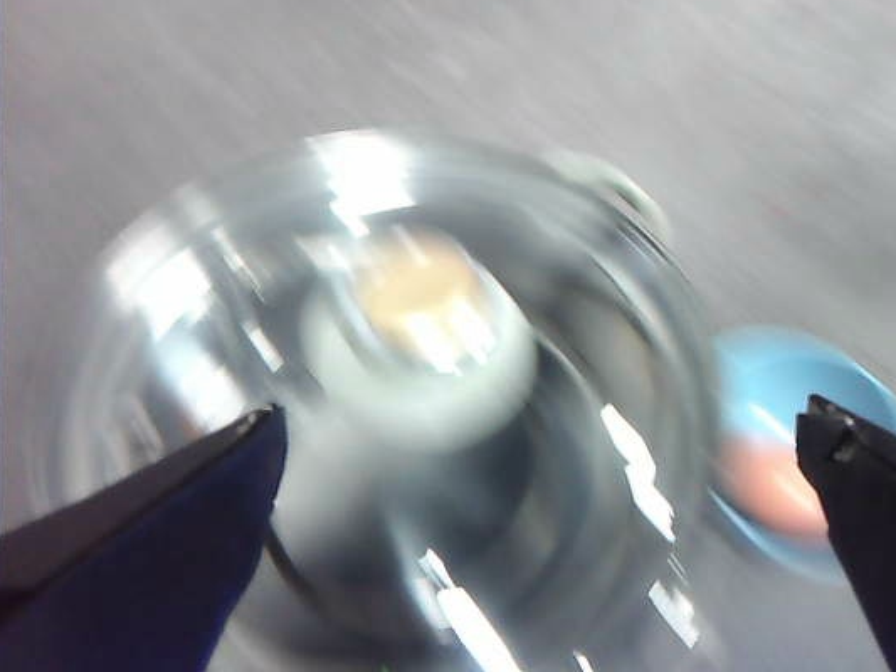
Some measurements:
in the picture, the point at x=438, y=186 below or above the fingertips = above
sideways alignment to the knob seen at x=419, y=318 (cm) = left 4
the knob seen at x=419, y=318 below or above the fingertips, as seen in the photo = above
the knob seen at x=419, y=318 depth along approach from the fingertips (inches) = 4
